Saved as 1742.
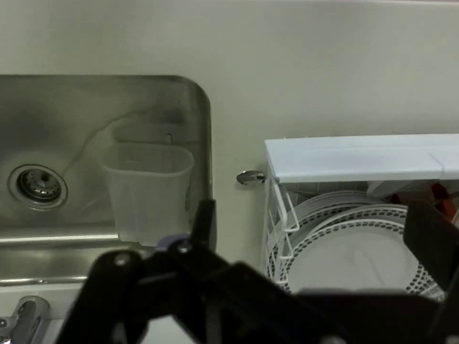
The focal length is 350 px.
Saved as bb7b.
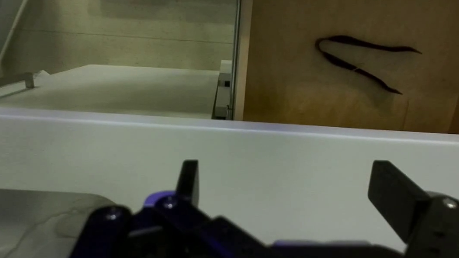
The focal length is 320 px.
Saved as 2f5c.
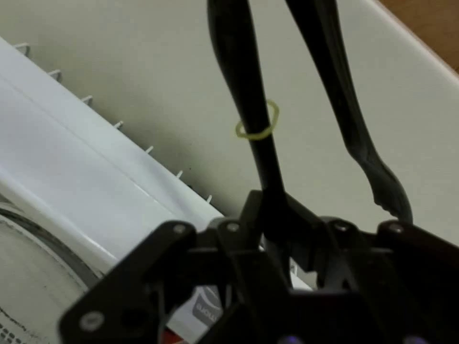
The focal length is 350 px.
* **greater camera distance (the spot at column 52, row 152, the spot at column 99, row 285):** the spot at column 52, row 152
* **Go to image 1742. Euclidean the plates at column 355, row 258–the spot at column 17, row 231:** 751 millimetres
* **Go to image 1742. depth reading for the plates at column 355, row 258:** 625 millimetres
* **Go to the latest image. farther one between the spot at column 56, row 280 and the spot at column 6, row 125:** the spot at column 56, row 280
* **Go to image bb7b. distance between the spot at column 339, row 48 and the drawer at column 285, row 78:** 96 millimetres
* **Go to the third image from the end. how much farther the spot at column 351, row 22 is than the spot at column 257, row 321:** 393 millimetres
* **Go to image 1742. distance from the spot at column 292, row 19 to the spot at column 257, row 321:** 462 millimetres
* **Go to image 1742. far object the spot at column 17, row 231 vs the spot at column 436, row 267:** the spot at column 17, row 231
